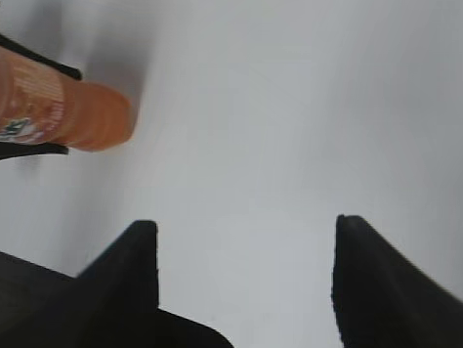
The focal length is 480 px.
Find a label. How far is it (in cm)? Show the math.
Location: (35, 110)
Endpoints: (16, 142), (40, 64)
Size in pixels = √((40 − 16)² + (142 − 64)²) = 82 px
Actual size ≈ 5.4 cm
Depth = focal length × actual size / size in pixels = 480 × 5.4 / 82 = 31.6 cm
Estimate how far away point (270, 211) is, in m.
0.415
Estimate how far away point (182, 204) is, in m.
0.431
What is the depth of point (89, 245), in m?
0.448
